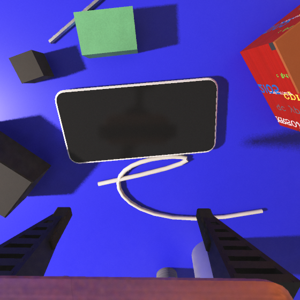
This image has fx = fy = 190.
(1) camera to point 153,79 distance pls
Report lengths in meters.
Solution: 0.176 meters
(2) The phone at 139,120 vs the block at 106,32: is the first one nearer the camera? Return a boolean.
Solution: False
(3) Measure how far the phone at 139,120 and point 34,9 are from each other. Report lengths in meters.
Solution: 0.124 meters
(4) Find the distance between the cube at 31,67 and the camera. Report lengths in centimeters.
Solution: 15.1 centimeters
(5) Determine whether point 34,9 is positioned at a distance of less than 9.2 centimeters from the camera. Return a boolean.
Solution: False
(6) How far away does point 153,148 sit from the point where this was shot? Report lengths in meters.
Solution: 0.190 meters
